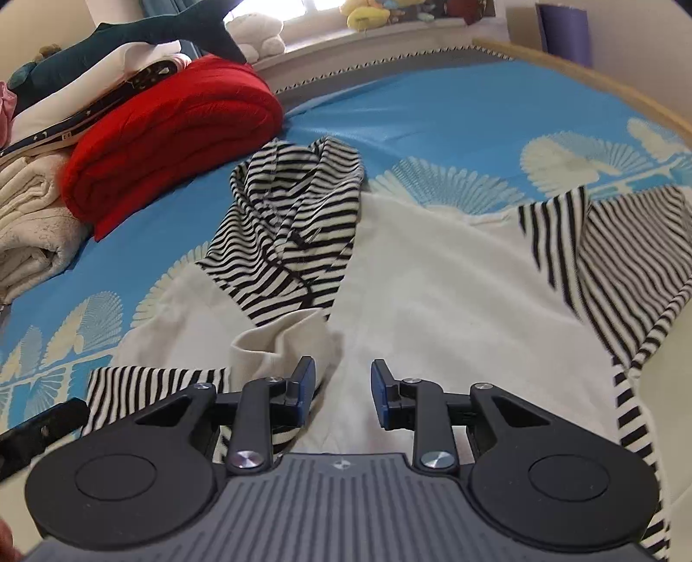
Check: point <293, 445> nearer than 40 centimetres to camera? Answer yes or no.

yes

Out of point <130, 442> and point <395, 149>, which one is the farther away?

point <395, 149>

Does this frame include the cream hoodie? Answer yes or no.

yes

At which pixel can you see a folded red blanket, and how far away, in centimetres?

<172, 134>, 57.1 centimetres

